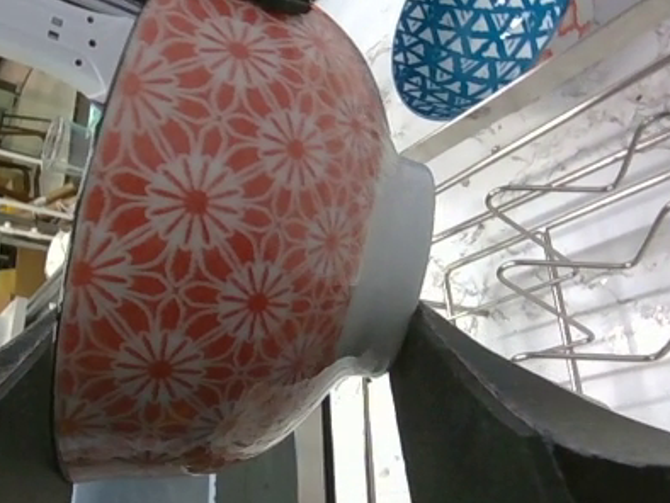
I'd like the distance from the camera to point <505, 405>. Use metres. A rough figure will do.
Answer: approximately 0.09 metres
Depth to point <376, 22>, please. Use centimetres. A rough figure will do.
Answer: approximately 51 centimetres
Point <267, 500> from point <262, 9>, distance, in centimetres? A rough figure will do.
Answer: approximately 44 centimetres
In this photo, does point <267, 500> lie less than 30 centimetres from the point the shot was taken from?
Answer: no
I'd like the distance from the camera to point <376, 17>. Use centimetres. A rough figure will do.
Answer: approximately 52 centimetres
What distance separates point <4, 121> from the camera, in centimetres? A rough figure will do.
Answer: approximately 398 centimetres
